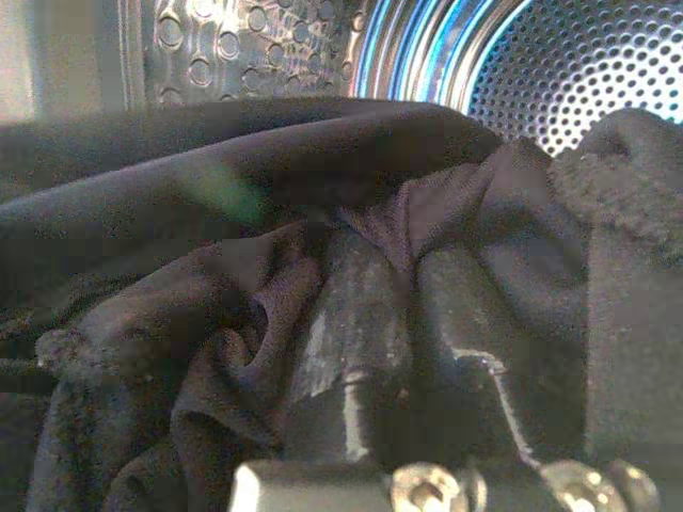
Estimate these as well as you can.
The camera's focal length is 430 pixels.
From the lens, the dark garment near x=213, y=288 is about 7.7 cm away.
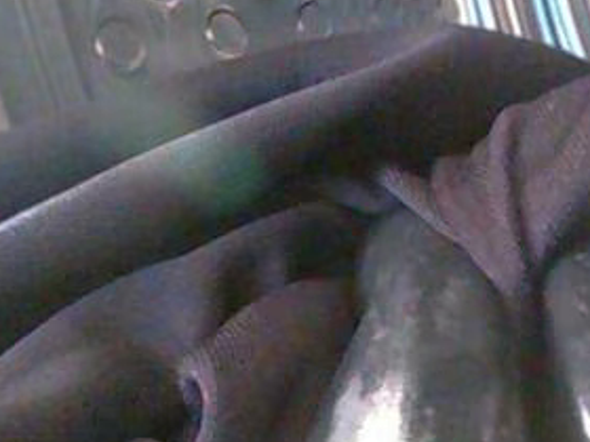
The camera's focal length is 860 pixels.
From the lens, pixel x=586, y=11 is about 53.8 cm away.
